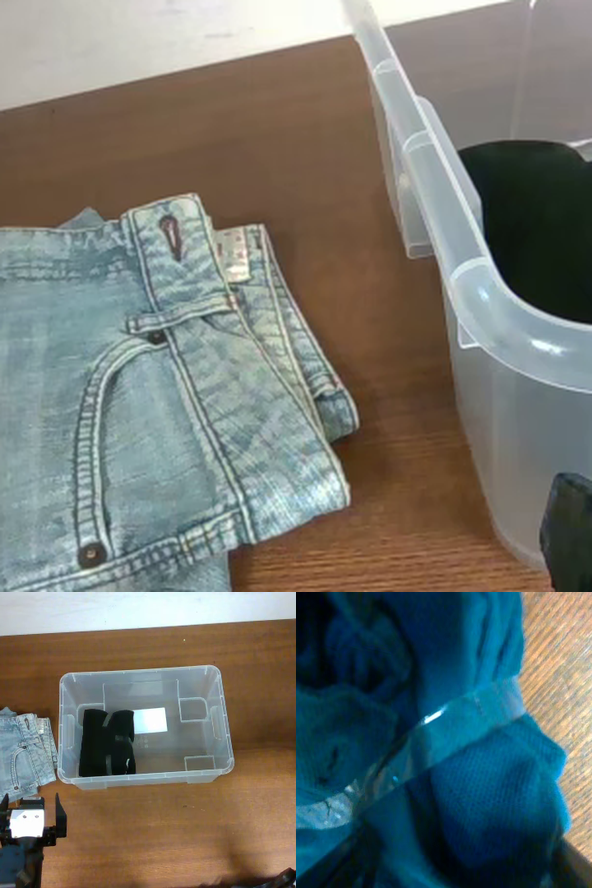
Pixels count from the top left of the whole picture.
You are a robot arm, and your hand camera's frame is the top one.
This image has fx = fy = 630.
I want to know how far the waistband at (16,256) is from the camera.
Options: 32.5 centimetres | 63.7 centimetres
32.5 centimetres
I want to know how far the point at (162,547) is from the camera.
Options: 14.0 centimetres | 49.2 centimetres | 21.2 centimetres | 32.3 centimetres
21.2 centimetres
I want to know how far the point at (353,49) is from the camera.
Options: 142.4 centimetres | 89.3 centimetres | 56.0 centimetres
56.0 centimetres
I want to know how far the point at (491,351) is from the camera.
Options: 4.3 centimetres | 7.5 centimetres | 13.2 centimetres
13.2 centimetres
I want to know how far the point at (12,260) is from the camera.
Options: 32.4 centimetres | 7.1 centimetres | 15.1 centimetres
32.4 centimetres
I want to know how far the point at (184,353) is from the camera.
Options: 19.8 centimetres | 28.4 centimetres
28.4 centimetres
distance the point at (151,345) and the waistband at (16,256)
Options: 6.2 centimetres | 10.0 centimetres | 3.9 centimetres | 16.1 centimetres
10.0 centimetres
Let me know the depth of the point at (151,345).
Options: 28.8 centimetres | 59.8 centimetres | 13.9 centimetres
28.8 centimetres
